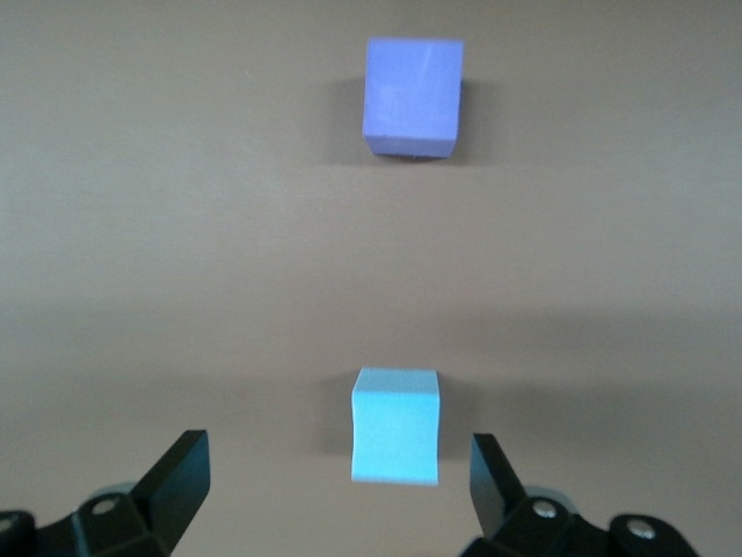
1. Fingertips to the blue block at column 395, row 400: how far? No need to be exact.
14 centimetres in a straight line.
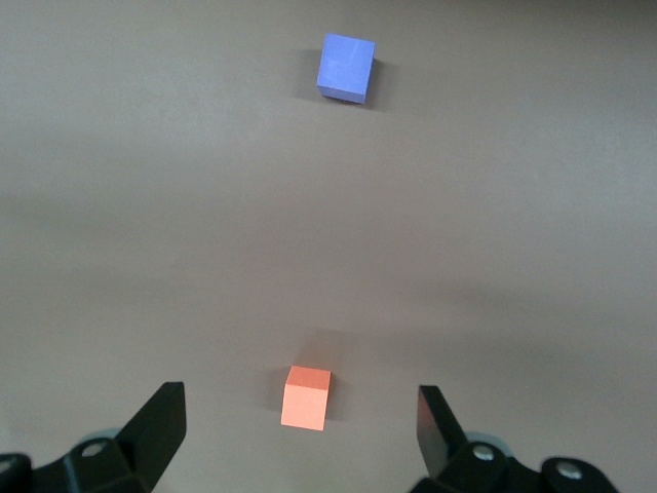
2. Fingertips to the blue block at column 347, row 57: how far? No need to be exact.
42 centimetres in a straight line.
